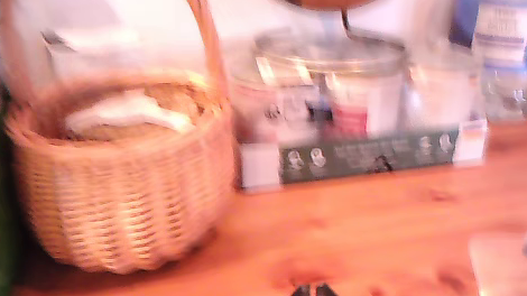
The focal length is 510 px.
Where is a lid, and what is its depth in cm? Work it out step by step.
Pixel: (324, 54)
Edges: (257, 48), (405, 58)
Apparent size = sqrt((405 - 257)^2 + (58 - 48)^2) = 148 px
Real size ≈ 18.5 cm
Depth = focal length * real size / apparent size = 510 * 18.5 / 148 = 63.8 cm
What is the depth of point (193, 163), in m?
0.409
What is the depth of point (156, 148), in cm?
37.7
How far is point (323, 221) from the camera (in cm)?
51.0
